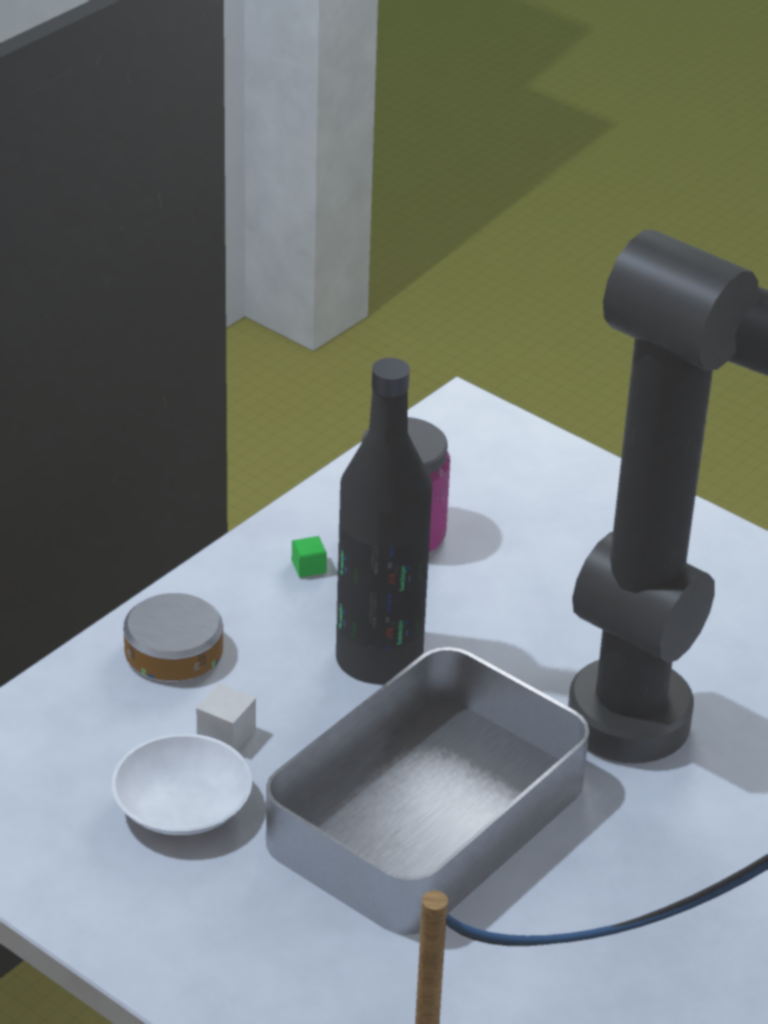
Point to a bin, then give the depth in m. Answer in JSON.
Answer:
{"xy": [425, 787], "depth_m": 2.124}

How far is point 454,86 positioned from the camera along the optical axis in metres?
4.704

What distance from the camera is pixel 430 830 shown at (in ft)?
6.843

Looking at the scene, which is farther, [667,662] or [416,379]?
[416,379]

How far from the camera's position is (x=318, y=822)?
2.089m

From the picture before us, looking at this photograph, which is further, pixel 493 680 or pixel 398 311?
pixel 398 311

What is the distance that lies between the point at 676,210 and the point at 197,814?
250.1 centimetres

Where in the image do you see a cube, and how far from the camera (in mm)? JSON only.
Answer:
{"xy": [309, 556], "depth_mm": 2322}

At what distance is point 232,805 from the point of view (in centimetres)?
208.9

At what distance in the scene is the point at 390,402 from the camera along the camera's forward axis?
2074 mm

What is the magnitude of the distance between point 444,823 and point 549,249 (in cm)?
230.2

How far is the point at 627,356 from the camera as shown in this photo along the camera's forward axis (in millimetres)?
4043

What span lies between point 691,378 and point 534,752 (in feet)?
1.252

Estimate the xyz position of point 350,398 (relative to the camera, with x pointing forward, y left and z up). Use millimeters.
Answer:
(3932, 50, 171)

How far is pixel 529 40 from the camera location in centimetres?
485.1

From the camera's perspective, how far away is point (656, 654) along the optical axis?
208.0 cm

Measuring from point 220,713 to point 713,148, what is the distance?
2.643 metres

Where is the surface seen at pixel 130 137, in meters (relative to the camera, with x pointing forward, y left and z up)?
(2.550, 0.247, 0.365)

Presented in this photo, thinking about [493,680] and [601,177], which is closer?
[493,680]
